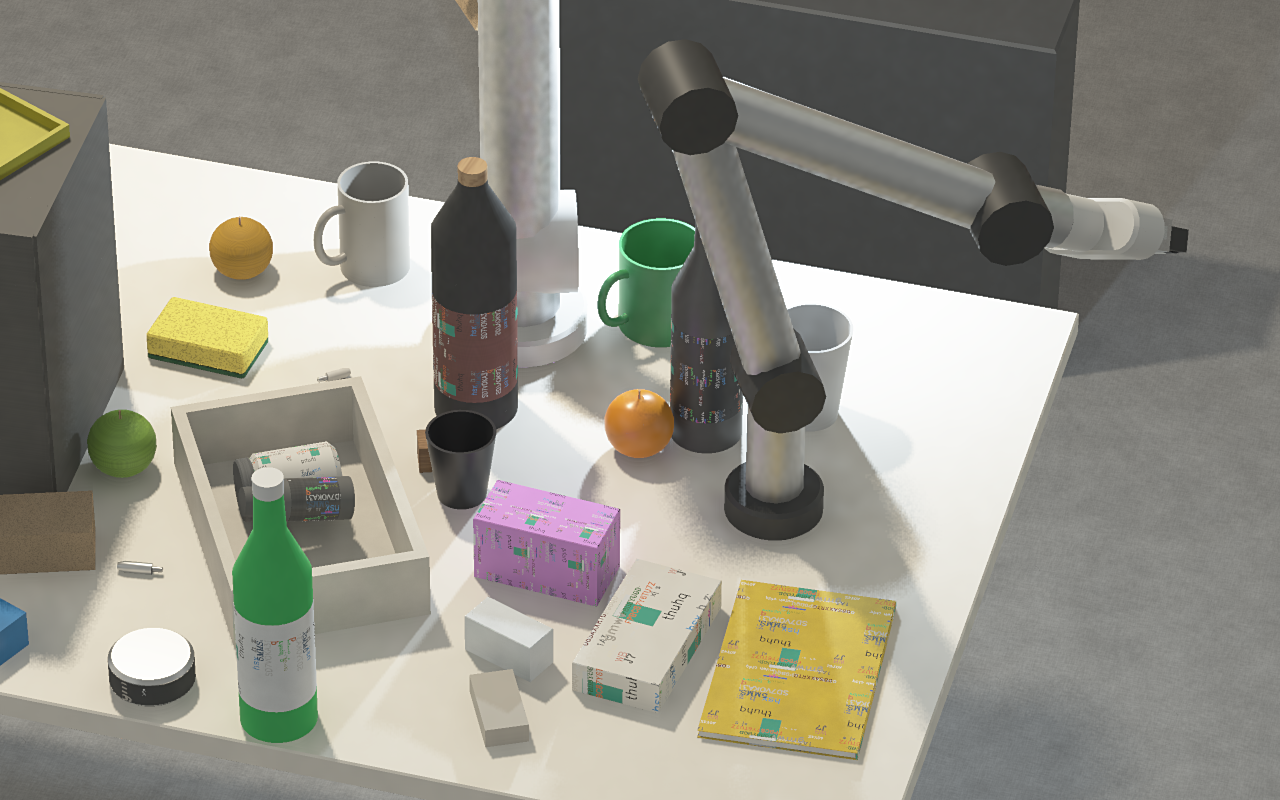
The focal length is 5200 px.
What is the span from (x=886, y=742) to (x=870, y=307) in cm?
69.7

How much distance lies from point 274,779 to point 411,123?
1.361 meters

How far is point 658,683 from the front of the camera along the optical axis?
505.2 cm

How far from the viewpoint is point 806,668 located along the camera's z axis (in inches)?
201.28

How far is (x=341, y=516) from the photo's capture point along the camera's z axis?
5232 millimetres

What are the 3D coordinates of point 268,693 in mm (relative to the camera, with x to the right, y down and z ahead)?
(-357, 282, 4996)

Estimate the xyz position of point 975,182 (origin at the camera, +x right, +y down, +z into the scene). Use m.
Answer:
(0.325, -0.211, 5.034)

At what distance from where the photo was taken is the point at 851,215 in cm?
673.6

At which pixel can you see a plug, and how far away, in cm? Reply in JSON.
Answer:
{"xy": [138, 567], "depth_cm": 522.5}

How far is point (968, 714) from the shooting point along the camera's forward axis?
630.2 cm

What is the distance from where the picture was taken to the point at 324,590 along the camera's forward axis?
201.99 inches

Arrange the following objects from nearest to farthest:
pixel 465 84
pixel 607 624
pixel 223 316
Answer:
pixel 607 624 → pixel 223 316 → pixel 465 84

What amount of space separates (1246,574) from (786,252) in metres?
0.759

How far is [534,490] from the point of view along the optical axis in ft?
17.127

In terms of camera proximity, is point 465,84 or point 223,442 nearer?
point 223,442

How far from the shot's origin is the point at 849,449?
5.398 metres

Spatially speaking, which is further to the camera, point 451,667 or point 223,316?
point 223,316

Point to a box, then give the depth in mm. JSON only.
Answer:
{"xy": [646, 635], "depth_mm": 5108}
